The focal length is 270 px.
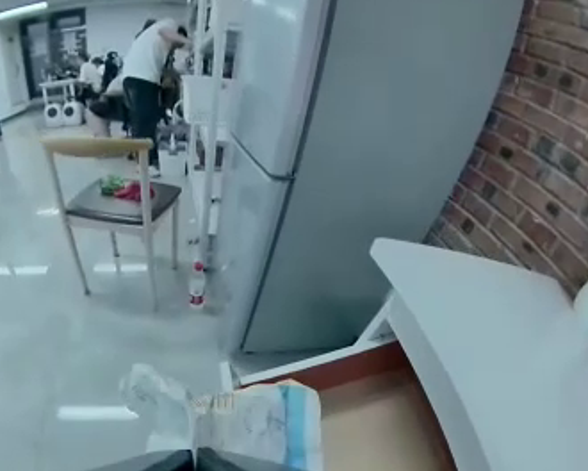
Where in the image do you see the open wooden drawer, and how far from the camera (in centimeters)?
[396, 441], 38.4 centimeters

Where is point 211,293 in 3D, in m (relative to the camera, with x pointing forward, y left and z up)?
(1.310, 0.411, -0.287)

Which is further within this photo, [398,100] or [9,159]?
[9,159]

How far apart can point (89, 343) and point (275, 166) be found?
998 millimetres

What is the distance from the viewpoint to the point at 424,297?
1.030 ft

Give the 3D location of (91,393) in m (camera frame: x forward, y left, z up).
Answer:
(0.671, 0.710, -0.560)

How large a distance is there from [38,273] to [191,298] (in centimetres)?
90.6

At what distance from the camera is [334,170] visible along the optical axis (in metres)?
0.715

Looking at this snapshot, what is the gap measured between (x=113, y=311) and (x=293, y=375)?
1.042 metres

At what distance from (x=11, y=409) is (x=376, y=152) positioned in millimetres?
1453

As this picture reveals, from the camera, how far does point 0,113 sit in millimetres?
3311

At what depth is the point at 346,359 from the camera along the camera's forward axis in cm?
40.7

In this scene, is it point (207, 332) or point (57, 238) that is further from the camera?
point (57, 238)

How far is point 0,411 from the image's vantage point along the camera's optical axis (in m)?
0.433

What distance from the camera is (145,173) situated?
0.788 meters

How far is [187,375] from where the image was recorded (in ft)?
2.950

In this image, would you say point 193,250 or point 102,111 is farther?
point 102,111

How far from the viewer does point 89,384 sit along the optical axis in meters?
0.695
